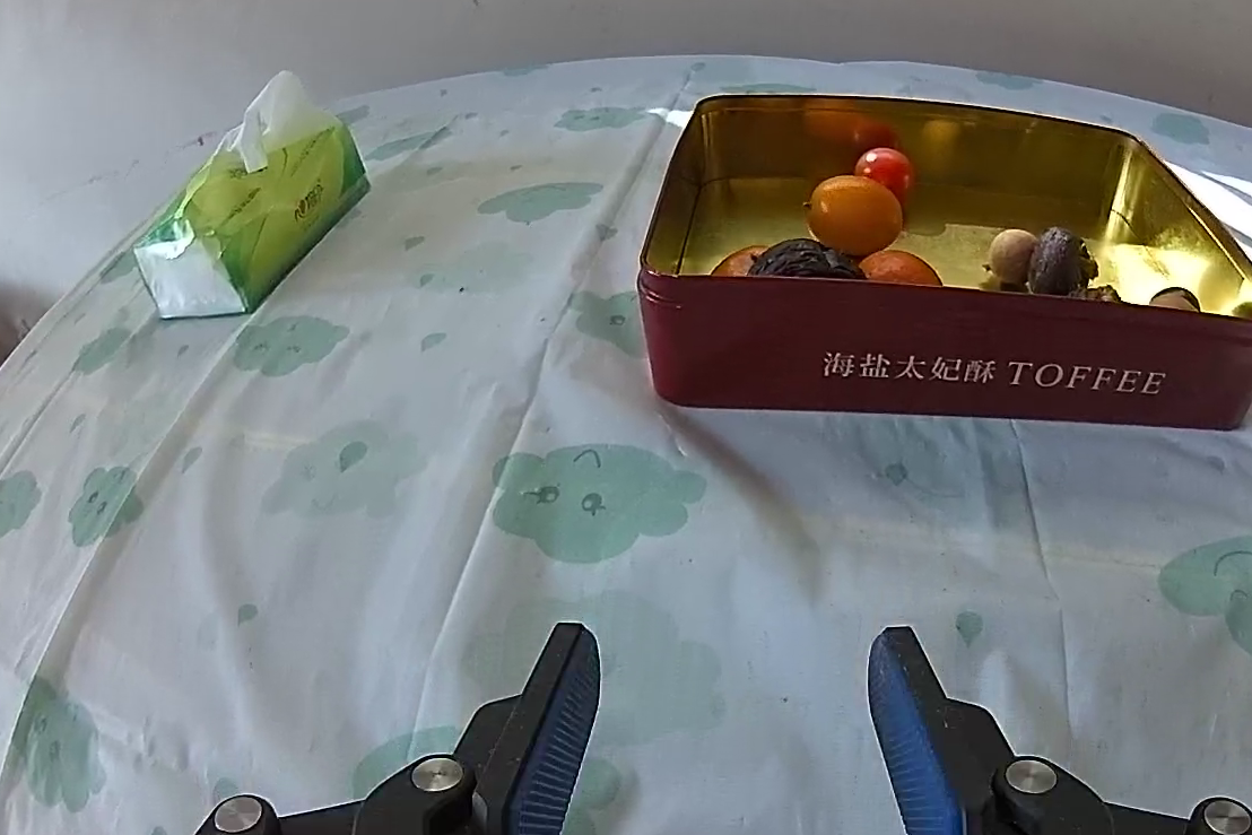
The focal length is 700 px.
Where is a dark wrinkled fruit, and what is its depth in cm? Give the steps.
Pixel: (792, 258)
Edges: (759, 256), (855, 260)
Size in pixels = √((855 - 759)² + (260 - 256)²) = 96 px
Physical size ≈ 2.9 cm
Distance = focal length × physical size / size in pixels = 700 × 2.9 / 96 = 21.1 cm
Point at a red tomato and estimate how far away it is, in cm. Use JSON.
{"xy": [886, 166], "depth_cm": 30.9}
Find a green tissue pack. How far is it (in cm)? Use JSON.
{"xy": [284, 176], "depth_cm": 31.3}
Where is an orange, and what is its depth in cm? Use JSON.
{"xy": [854, 217], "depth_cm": 28.2}
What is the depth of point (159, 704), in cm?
15.6
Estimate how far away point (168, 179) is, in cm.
63.9
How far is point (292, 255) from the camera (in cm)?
32.1
